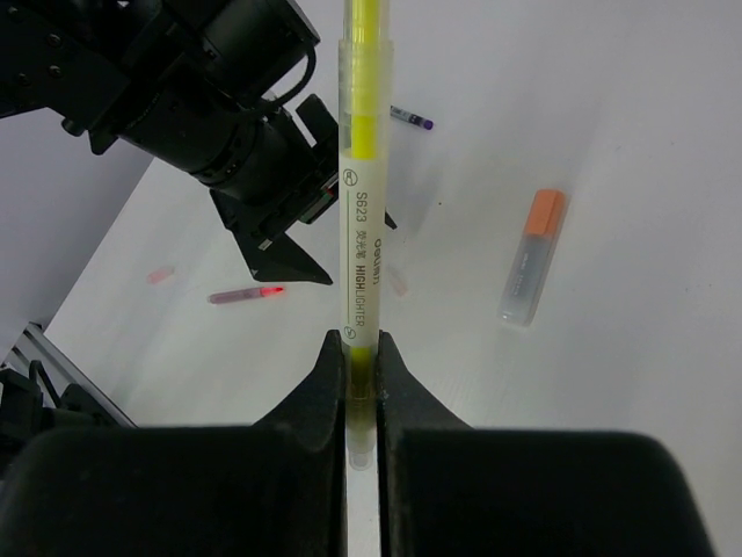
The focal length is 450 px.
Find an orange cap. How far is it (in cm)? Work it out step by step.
Position in the image: (547, 209)
Edges: (531, 209), (561, 218)
Size in pixels = sqrt((561 - 531)^2 + (218 - 209)^2) = 31 px
Real size ≈ 2.5 cm
Depth = focal length * real size / size in pixels = 450 * 2.5 / 31 = 36.3 cm
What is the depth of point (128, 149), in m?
0.755
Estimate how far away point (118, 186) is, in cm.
76.1
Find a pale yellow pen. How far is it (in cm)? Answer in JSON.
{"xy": [366, 49], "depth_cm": 7.7}
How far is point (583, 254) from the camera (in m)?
0.353
